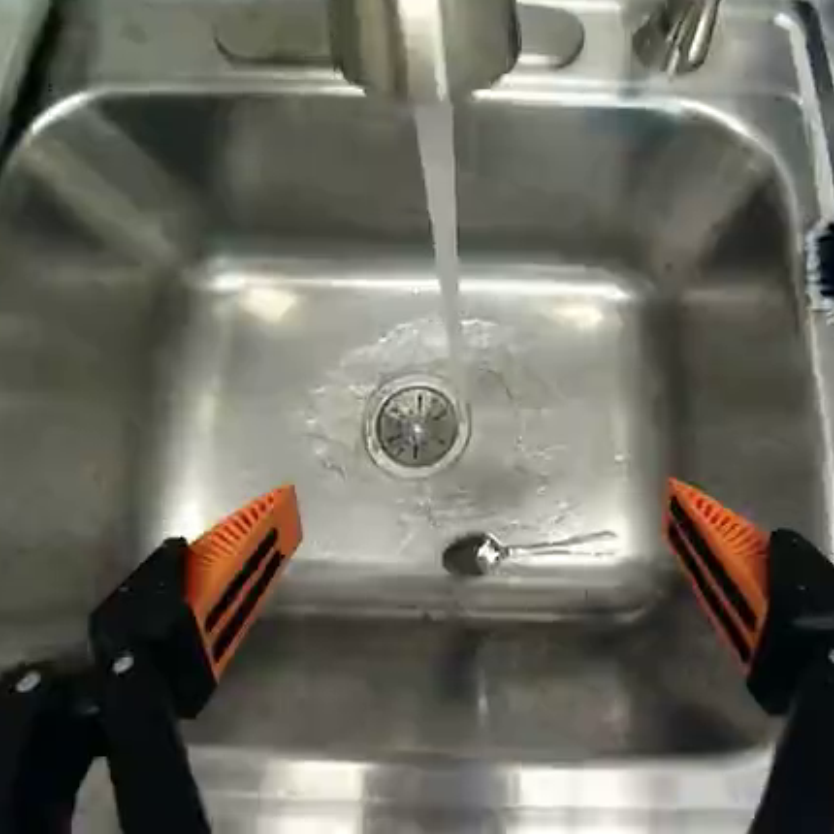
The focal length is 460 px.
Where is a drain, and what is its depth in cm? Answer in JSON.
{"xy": [416, 427], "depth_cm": 49.3}
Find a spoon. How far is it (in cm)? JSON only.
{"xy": [472, 555], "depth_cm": 46.2}
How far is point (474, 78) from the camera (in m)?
0.122
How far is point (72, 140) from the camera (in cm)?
33.0
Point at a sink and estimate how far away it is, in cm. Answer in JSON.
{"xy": [53, 350], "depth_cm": 33.6}
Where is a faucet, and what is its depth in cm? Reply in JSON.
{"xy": [363, 0], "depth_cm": 11.5}
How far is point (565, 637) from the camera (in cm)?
40.3
